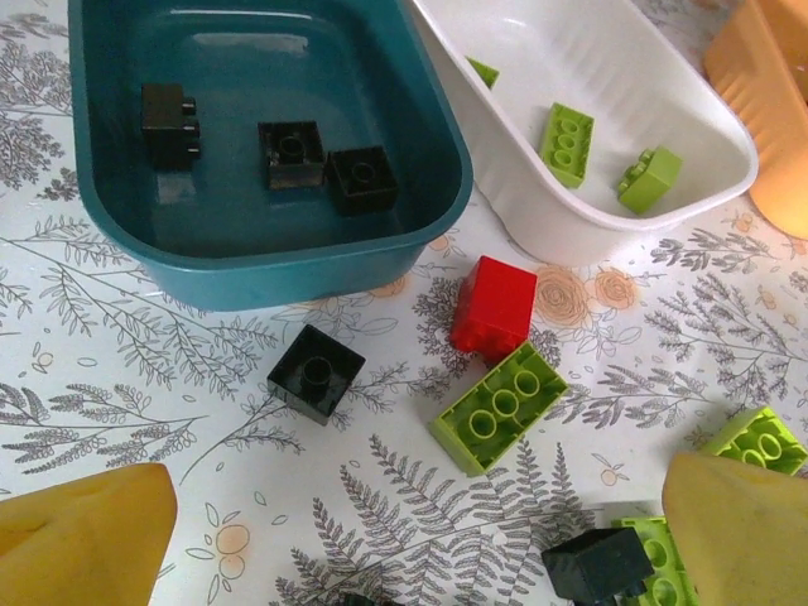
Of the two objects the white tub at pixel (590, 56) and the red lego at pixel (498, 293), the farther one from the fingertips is the white tub.
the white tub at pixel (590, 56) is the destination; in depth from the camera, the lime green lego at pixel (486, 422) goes farther
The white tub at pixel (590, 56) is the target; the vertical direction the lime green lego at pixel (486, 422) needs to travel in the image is up.
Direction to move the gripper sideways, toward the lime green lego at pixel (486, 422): right.
